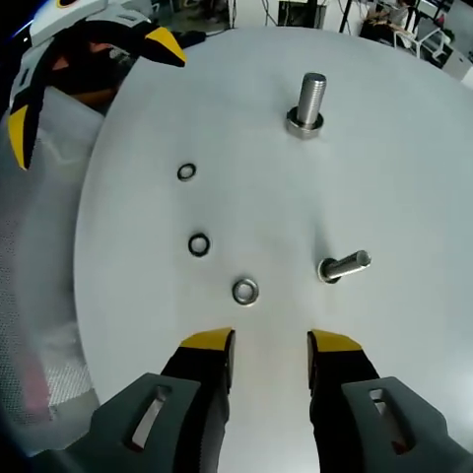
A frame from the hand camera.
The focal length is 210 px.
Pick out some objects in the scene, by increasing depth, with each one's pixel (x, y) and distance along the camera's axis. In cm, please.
silver metal bolt: [330, 270], 13.3 cm
silver metal bolt: [304, 120], 16.1 cm
black ring washer: [292, 115], 16.9 cm

